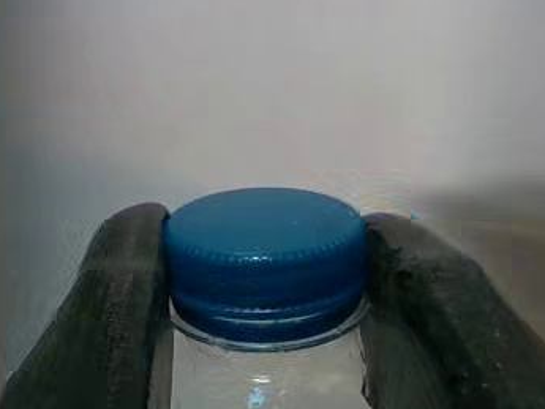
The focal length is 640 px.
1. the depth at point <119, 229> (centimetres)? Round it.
8
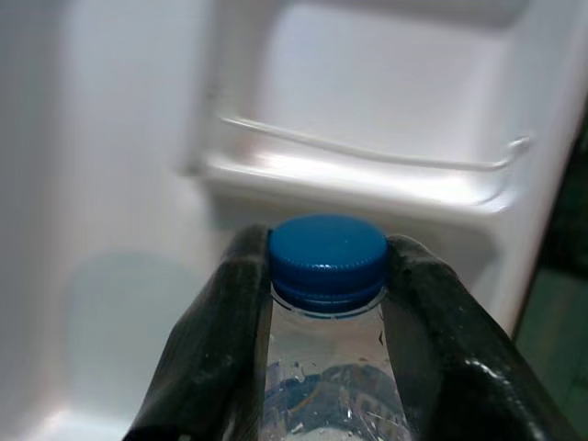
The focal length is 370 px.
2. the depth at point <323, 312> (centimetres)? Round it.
8
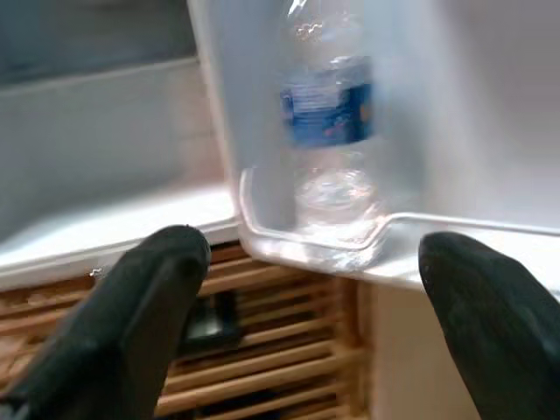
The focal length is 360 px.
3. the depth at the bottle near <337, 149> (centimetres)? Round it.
26
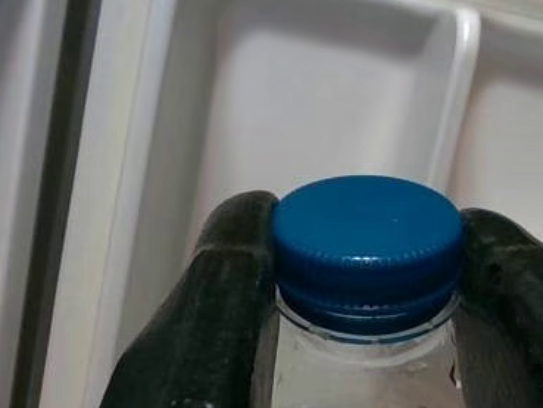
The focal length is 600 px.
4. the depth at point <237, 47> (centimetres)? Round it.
30
